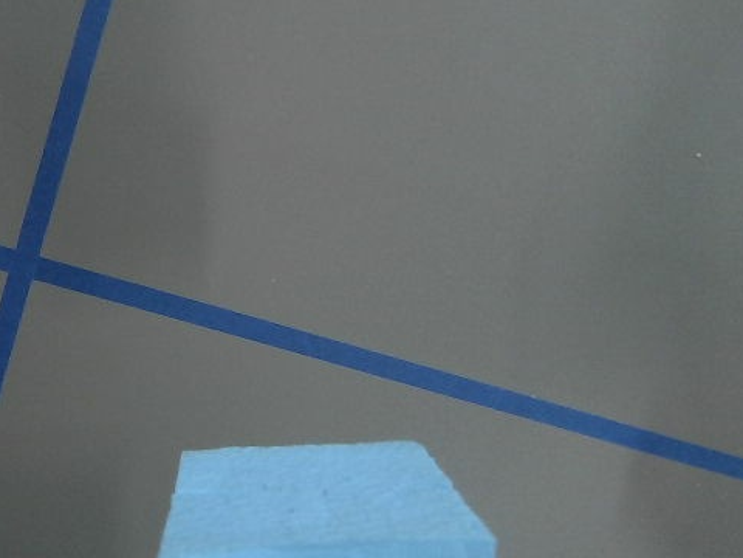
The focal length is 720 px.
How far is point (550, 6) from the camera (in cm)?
30.8
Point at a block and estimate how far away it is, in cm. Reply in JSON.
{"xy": [333, 538], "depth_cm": 9.8}
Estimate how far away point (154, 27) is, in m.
0.294
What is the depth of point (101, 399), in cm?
30.4
